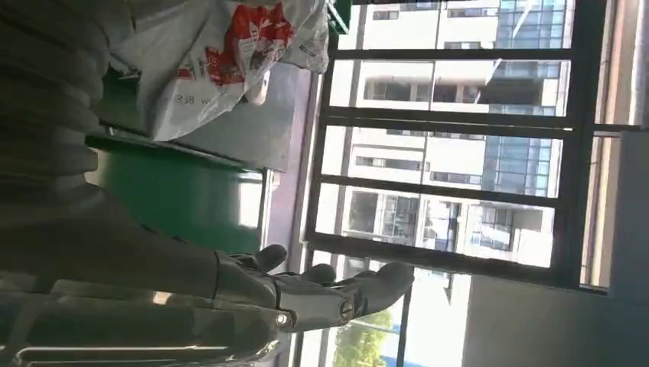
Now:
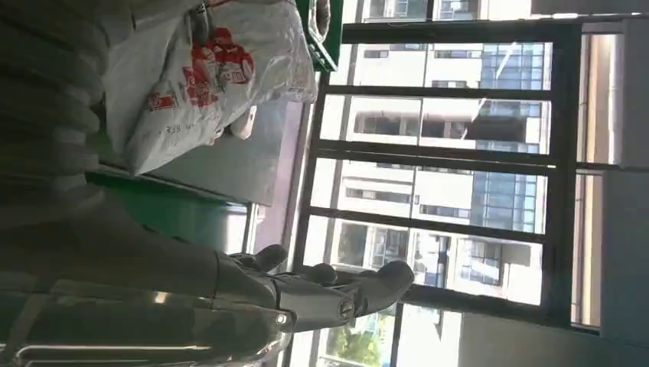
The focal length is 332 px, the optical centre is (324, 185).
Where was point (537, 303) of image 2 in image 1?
[547, 266]
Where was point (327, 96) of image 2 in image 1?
[336, 61]
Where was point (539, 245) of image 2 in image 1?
[551, 210]
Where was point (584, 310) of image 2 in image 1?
[593, 271]
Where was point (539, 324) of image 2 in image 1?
[548, 286]
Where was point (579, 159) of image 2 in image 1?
[598, 121]
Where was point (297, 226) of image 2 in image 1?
[308, 195]
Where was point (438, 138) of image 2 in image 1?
[450, 102]
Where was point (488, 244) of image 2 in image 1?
[499, 210]
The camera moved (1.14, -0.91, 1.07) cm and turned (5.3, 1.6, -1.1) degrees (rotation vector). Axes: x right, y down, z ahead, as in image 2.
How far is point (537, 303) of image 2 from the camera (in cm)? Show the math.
In image 1: (547, 266)
Lens distortion: small
With the camera's turn undone = (547, 266) rotated by (-5.3, -1.6, 1.1) degrees = (538, 302)
Parallax in x = 538 − 537 = 1 px, too small to triangulate
Depth ≈ 272.1 cm
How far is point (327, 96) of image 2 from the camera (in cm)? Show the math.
In image 1: (336, 61)
Lens distortion: small
With the camera's turn undone = (336, 61) rotated by (-5.3, -1.6, 1.1) degrees = (329, 95)
Parallax in x = 329 − 327 = 2 px, too small to triangulate
Depth ≈ 357.2 cm
